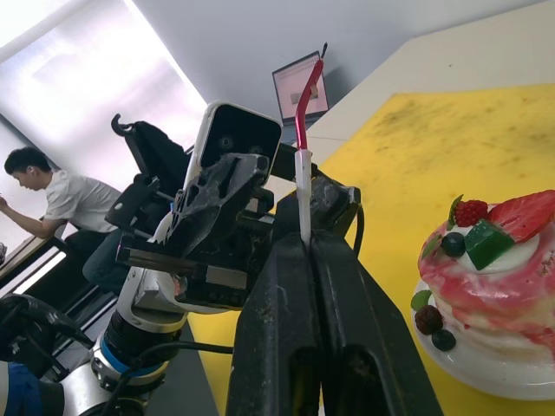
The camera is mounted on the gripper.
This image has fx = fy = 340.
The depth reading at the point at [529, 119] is 36.0 cm.
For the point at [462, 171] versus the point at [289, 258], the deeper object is the point at [462, 171].
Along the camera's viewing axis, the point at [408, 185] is 40.3 cm out.
